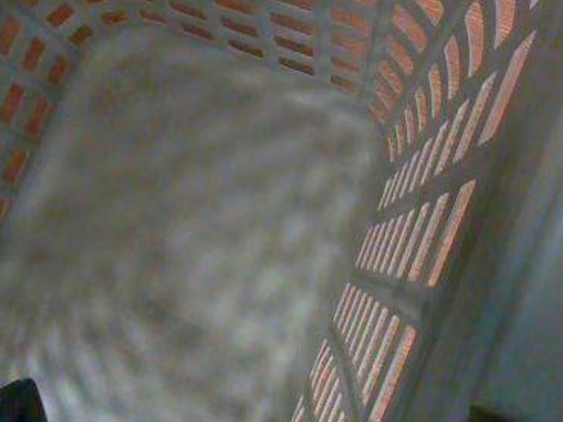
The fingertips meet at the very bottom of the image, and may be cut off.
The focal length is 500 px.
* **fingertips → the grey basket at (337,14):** 8 inches
